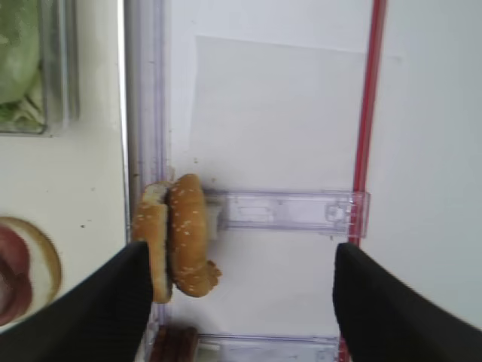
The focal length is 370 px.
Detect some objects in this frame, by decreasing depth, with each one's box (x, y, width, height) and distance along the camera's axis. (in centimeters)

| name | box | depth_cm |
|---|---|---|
| round bread slice | [0, 217, 62, 101] | 31.6 |
| clear plastic container | [205, 189, 165, 49] | 30.5 |
| dark red sausage | [0, 225, 32, 101] | 30.2 |
| clear plastic tray | [127, 0, 243, 362] | 29.5 |
| white paper sheet | [172, 37, 193, 153] | 29.2 |
| clear plastic container | [0, 0, 79, 136] | 25.9 |
| lettuce | [0, 0, 44, 132] | 25.7 |
| round bread slice | [168, 174, 53, 123] | 23.6 |

